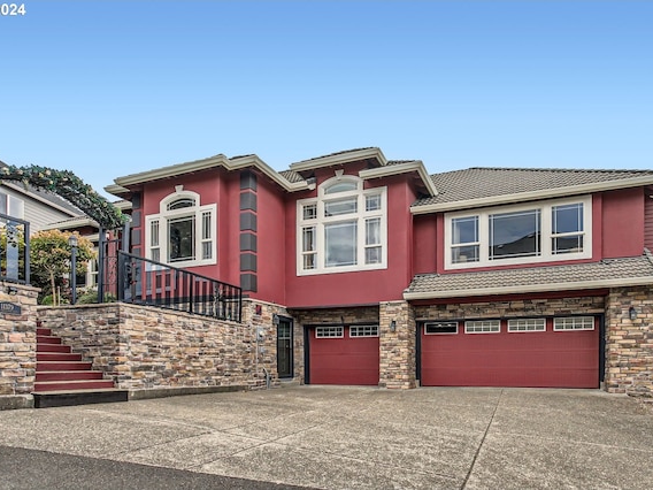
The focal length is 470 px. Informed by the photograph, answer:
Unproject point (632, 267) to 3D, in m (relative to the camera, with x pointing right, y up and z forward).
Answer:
(7.52, -0.55, 11.26)

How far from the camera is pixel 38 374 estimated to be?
25.7 ft

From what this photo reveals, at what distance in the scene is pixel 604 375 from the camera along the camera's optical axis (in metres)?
11.7

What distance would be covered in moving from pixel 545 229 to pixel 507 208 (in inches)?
45.5

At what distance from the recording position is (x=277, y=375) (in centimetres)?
1376

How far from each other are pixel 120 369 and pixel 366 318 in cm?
744

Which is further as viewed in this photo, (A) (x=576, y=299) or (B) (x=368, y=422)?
(A) (x=576, y=299)

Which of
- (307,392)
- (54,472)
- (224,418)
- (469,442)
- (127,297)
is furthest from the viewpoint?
(307,392)

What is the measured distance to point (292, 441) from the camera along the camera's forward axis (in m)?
5.40

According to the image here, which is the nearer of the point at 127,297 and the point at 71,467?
the point at 71,467

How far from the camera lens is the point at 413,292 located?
12851 mm

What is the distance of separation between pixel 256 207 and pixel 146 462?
377 inches

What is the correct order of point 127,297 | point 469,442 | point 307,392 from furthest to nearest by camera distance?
point 307,392 > point 127,297 > point 469,442

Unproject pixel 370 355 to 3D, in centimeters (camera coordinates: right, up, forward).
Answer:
(135, -337, 1421)

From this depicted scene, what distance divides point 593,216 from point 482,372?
518cm

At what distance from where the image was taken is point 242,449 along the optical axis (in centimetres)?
484

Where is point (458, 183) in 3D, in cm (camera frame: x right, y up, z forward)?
(427, 200, 1506)

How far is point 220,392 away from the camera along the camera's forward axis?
11.1 meters

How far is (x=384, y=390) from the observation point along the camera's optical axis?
12.4 m

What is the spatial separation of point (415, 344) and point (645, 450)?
813cm

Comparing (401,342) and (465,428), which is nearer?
(465,428)

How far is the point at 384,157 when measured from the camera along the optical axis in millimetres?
13849

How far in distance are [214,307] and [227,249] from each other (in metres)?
1.73
